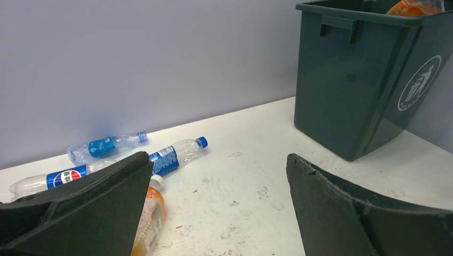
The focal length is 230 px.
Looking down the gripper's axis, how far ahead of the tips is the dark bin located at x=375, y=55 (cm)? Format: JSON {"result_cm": 30.2}
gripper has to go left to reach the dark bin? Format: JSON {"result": false}
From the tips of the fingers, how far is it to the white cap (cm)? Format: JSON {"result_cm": 39.2}
